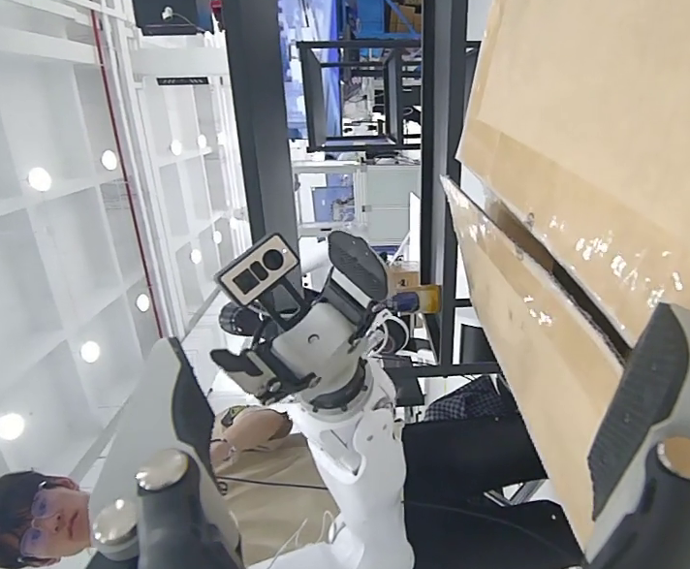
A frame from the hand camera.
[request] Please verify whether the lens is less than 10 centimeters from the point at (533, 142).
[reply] No
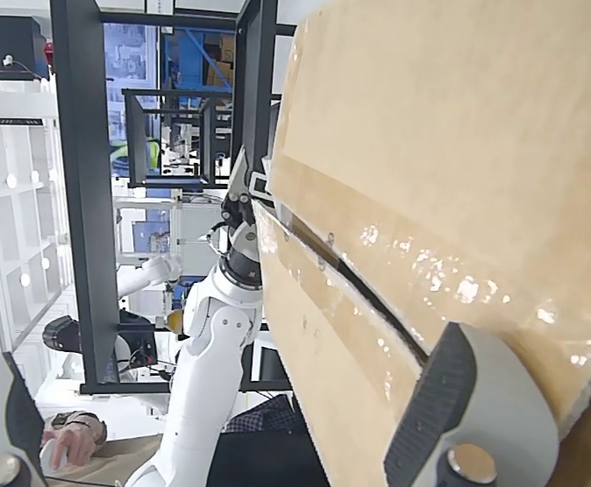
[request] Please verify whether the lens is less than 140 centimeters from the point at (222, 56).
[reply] No
